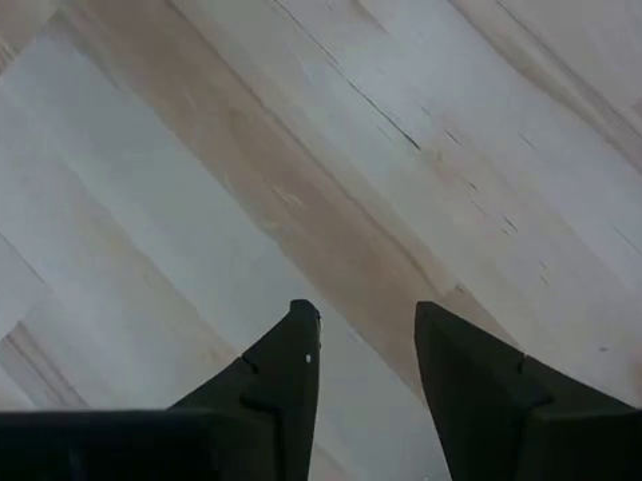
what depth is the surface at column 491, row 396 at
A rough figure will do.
~3 inches

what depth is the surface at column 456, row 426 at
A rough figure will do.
~3 inches

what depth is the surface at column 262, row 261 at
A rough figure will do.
~7 inches

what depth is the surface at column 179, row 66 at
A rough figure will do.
~7 inches

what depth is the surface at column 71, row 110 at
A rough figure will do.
~7 inches

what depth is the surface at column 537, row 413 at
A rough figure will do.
~2 inches

